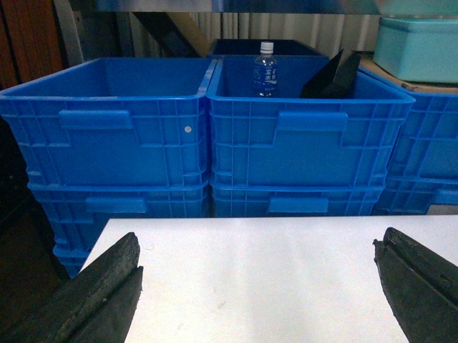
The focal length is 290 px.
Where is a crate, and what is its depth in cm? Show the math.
Position in the image: (285, 139)
Opposite edges: (212, 121), (403, 122)
Apparent span = √((403 − 212)² + (122 − 121)²) = 191 px
Actual span ≈ 29.3 cm
Depth = focal length × actual span / apparent span = 290 × 29.3 / 191 = 44.5 cm
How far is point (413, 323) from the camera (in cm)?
8.6
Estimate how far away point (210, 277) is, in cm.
39.7
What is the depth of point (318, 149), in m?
0.46
